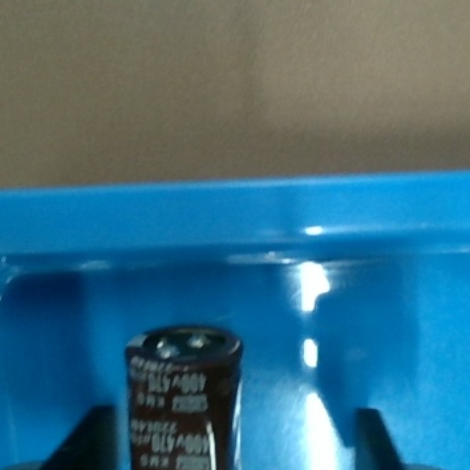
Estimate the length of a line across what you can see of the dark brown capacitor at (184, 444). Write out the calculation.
Real size ~ 2.6 cm
Endpoints: (129, 444), (238, 444)
Size in the image = 238 - 129 = 109 px
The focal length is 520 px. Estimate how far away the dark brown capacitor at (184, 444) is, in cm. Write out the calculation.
Depth = focal length * real size / size in the image = 520 * 2.6 / 109 = 12.4 cm
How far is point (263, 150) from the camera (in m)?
0.14
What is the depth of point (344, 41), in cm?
13.5
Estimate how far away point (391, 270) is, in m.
0.15
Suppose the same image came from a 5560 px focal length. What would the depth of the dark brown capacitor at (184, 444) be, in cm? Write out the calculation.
Depth = focal length * real size / size in the image = 5560 * 2.6 / 109 = 132.6 cm
